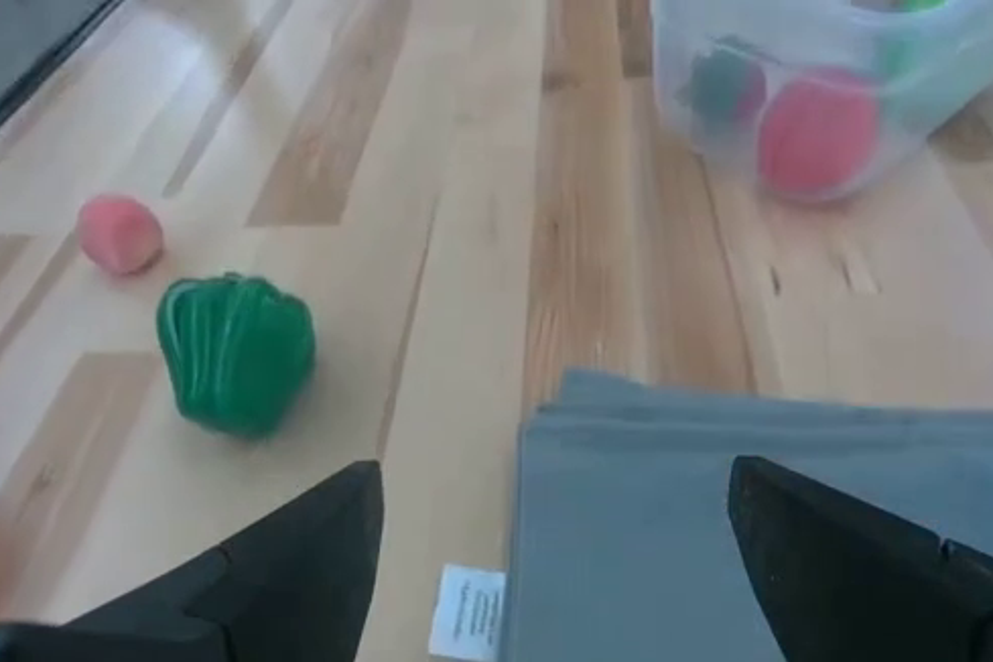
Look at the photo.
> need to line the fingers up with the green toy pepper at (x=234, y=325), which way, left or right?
left
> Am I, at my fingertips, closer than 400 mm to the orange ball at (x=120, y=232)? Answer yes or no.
yes
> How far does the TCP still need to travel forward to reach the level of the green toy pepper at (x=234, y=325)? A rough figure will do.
0.11 m
